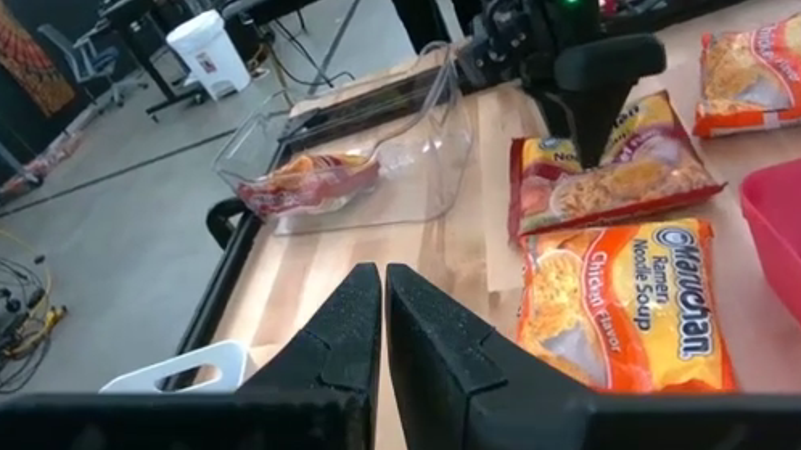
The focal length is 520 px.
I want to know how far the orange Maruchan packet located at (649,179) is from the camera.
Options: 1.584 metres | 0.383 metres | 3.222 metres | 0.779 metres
0.383 metres
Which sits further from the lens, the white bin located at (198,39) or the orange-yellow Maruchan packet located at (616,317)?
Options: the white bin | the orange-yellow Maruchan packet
the white bin
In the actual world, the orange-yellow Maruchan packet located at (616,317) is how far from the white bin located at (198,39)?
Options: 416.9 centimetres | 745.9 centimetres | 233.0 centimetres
416.9 centimetres
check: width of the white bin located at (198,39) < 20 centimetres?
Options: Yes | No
No
